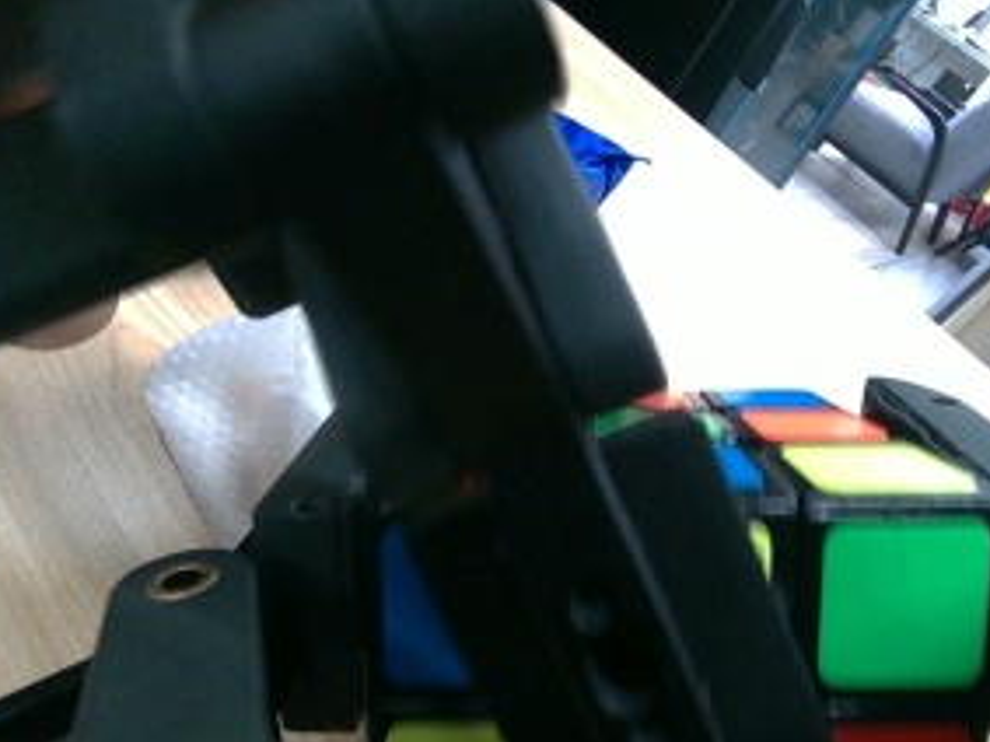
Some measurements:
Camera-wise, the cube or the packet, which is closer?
The cube
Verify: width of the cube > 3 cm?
No
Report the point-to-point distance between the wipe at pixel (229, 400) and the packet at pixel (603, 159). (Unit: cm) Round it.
Approx. 20 cm
